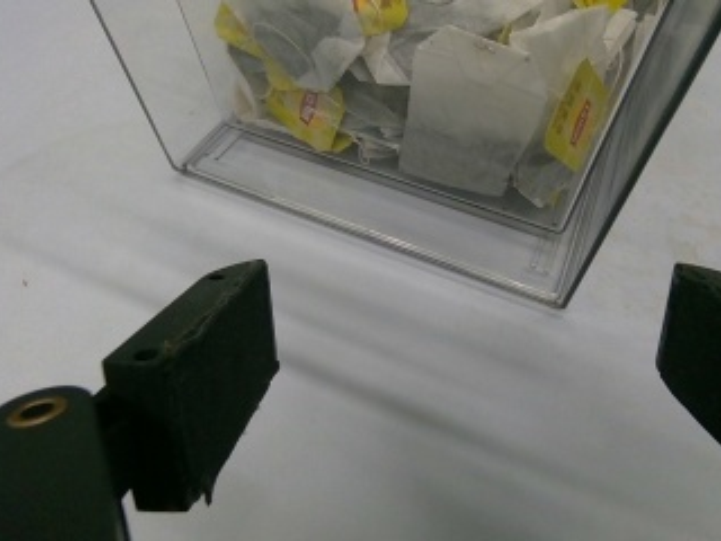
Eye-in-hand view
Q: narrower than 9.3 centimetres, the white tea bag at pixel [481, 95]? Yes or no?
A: Yes.
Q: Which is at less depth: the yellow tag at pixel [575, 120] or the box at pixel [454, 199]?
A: The yellow tag.
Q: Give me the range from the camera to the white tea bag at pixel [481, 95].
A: About 14.1 centimetres.
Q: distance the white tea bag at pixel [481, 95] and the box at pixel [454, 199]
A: About 4.6 centimetres.
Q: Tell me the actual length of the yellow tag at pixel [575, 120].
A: About 2.6 centimetres.
